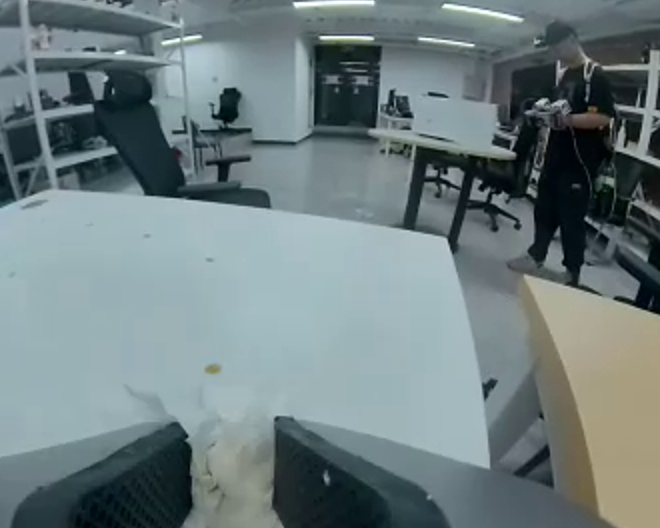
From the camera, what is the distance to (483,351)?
1.369 meters

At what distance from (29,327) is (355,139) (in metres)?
7.072

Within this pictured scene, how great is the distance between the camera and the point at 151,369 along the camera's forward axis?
155 mm

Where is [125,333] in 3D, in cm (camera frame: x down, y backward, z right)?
(5.0, -17.6, -14.2)

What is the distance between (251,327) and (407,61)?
7002mm

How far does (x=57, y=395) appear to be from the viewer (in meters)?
0.120

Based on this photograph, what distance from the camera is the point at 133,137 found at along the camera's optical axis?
1.005m

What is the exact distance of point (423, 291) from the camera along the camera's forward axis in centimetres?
27.7

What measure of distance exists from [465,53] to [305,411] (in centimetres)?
729.1

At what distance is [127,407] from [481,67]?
7.384 m

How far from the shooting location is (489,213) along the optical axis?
2934 mm

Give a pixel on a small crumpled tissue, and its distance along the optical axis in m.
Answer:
(229, 485), 0.088 m

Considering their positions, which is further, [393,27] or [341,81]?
[341,81]

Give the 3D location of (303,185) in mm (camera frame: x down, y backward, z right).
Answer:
(-923, -3513, -290)

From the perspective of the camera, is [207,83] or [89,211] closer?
[89,211]

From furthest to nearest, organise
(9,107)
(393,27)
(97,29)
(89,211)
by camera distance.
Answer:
(393,27) > (97,29) > (9,107) > (89,211)

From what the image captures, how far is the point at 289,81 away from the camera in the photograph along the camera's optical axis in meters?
5.756

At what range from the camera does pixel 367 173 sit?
4.296 m
